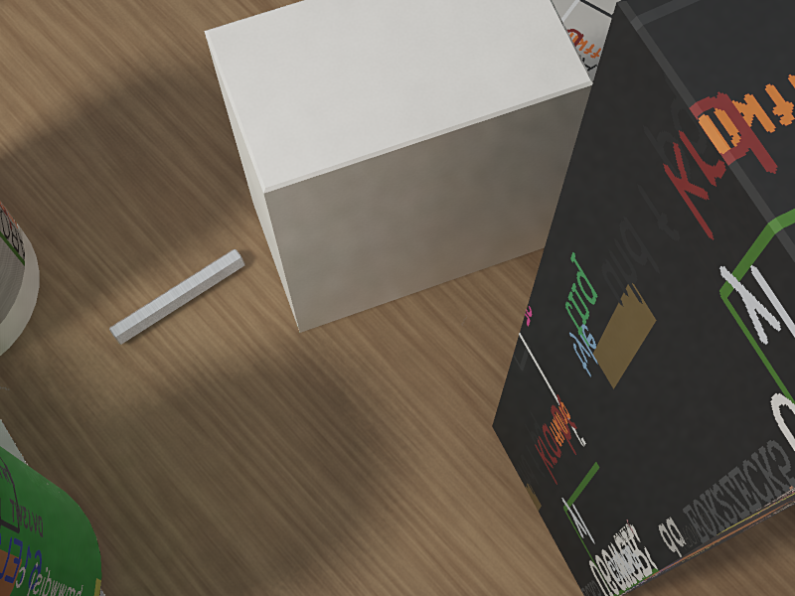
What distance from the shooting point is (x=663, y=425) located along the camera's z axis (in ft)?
0.64

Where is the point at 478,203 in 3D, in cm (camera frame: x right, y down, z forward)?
(2.3, -2.7, 31.1)

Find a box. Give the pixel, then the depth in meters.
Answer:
[399,139], 0.265 meters

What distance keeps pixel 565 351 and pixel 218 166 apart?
182mm

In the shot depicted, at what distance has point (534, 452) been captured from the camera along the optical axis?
11.86 inches

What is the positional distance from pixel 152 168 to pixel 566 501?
182 millimetres

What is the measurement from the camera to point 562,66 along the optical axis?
27.2 centimetres

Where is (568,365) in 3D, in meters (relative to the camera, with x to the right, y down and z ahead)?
(0.036, 0.014, 0.233)

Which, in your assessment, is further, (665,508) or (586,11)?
(586,11)

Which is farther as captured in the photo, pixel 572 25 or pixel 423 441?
pixel 572 25

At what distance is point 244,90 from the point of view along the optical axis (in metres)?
0.27

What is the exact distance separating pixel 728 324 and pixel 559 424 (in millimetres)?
113

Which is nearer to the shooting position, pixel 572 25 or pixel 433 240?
pixel 433 240

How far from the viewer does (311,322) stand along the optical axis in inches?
13.68

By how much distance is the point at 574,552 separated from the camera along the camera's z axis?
308 millimetres

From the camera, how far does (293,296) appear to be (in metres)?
0.32

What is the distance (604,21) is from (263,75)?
0.17m

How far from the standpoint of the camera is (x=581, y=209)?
0.19 m
